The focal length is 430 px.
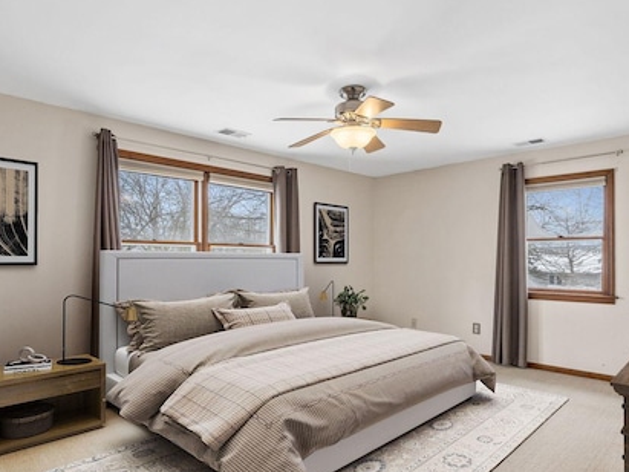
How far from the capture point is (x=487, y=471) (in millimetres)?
2589

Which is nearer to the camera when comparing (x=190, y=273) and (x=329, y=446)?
(x=329, y=446)

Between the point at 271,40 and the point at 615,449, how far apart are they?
345 centimetres

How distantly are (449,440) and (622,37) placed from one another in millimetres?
2689

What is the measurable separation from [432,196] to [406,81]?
305 centimetres

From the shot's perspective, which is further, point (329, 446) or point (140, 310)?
point (140, 310)

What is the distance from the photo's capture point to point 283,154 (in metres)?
5.23

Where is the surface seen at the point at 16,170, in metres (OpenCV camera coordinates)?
(-2.31, -0.50, 3.26)

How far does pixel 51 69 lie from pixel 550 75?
3379 mm

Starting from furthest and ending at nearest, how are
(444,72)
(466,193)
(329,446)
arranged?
(466,193), (444,72), (329,446)

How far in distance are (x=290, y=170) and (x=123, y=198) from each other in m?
1.98

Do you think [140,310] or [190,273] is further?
[190,273]

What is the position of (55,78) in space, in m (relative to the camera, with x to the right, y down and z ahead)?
(-1.83, -1.10, 3.01)

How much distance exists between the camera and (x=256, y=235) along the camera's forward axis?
5139mm

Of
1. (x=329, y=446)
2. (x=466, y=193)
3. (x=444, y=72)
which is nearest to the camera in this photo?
(x=329, y=446)

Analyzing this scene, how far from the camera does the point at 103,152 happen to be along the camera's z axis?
145 inches

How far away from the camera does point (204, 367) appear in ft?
8.69

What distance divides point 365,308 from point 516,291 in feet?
6.51

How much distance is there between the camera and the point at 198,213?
456 cm

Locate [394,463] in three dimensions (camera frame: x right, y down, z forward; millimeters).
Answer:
(485, 1408, 2648)

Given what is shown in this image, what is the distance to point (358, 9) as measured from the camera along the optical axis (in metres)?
2.28

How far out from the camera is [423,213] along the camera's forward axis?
608cm

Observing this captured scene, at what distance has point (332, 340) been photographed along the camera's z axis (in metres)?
3.40
